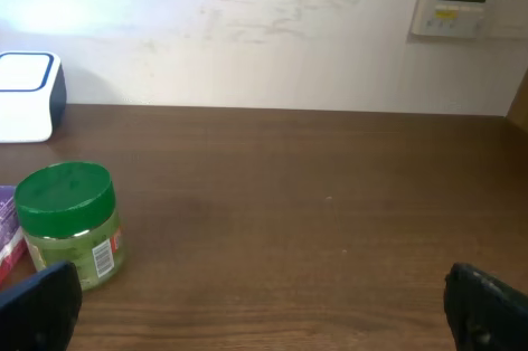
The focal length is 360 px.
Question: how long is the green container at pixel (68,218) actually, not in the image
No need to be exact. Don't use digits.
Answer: Ninety-eight millimetres

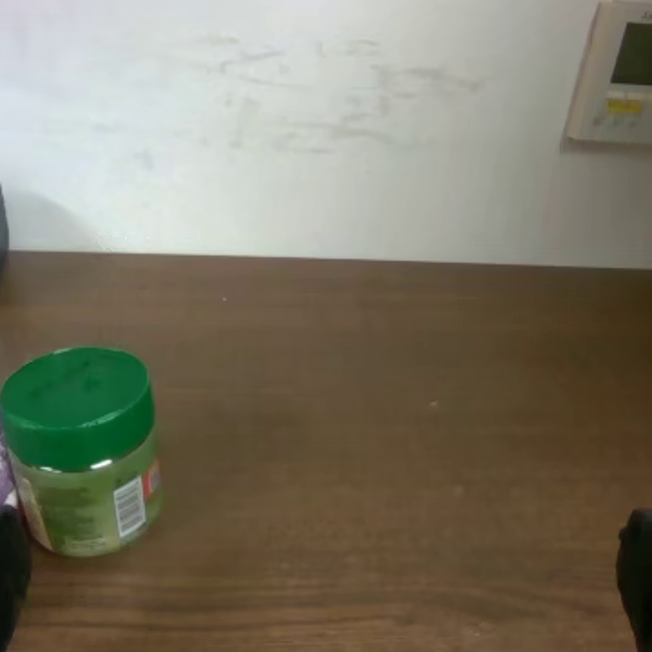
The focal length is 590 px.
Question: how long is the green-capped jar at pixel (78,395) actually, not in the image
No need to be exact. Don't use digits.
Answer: Ninety-nine millimetres

